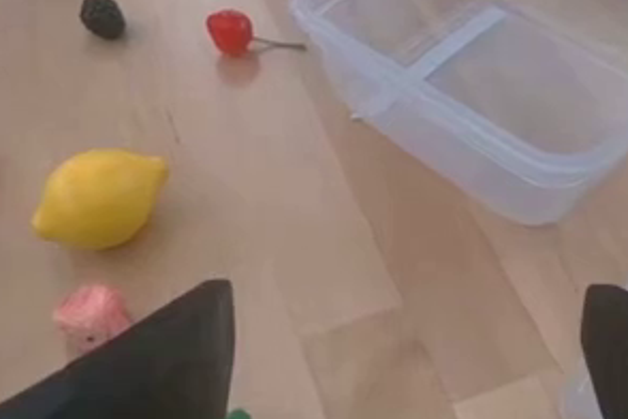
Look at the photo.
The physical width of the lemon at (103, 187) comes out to 4.5 centimetres.
